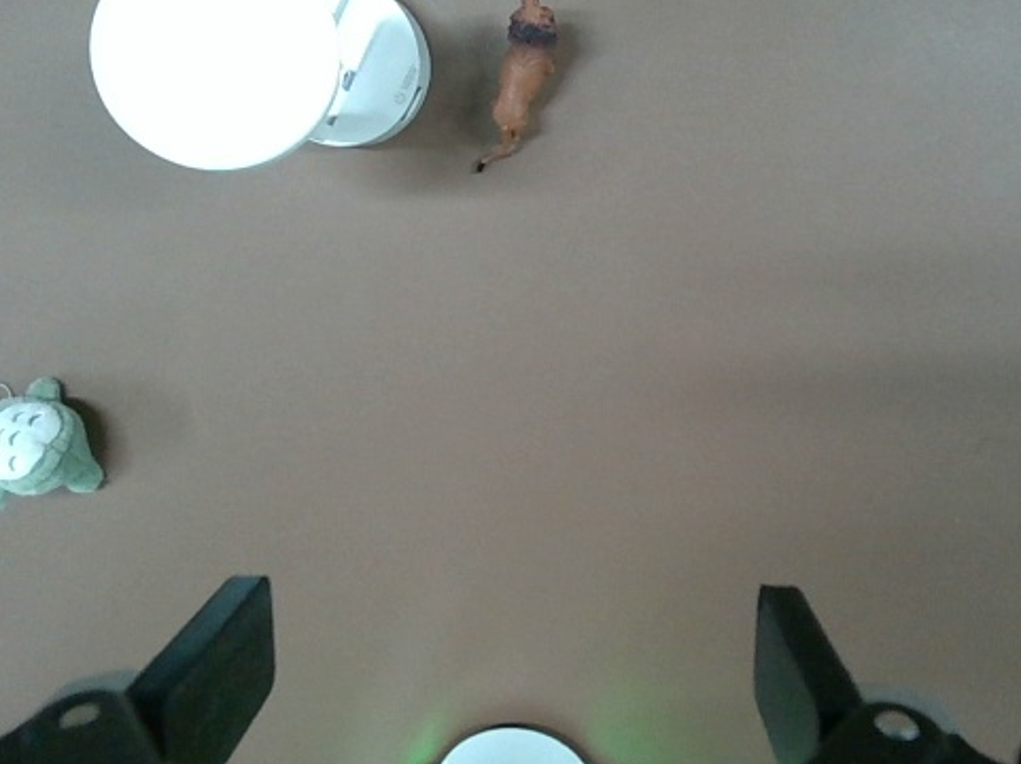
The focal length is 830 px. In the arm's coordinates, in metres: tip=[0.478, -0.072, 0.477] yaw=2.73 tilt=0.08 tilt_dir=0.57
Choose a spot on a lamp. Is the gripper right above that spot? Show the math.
Lamp: at (232, 58)
Going straight down, the gripper lands at: (580, 307)
Offset right in the image ≈ -0.161 m
Offset up in the image ≈ 0.156 m
Image right, in the arm's axes = (cos(yaw), sin(yaw)) = (cos(2.73), sin(2.73)) = (-0.916, 0.400)
Image up, in the arm's axes = (-sin(yaw), cos(yaw)) = (-0.400, -0.916)
Move = offset right · image right + offset up · image up = -0.161 · (-0.916, 0.400) + 0.156 · (-0.400, -0.916) = (0.085, -0.207) m
Goal = tip + move = (0.478, -0.072) + (0.085, -0.207) = (0.563, -0.279) m
Length of the move = √(0.085² + (-0.207)²) = 0.224 m
Lined up (within 0.02 m)? 0.224 ≥ 0.02, so no
